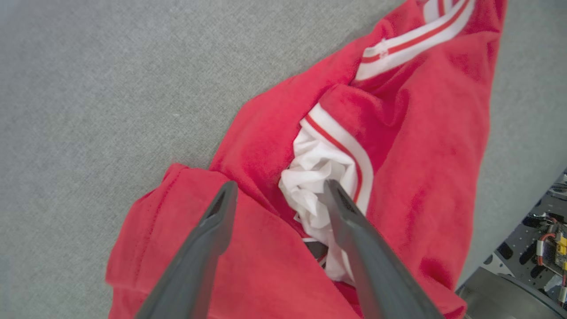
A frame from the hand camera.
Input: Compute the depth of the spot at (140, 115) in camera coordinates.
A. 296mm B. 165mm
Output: B.
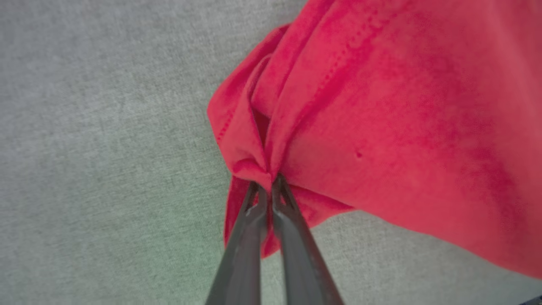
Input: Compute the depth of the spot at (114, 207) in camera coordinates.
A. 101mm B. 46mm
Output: A.
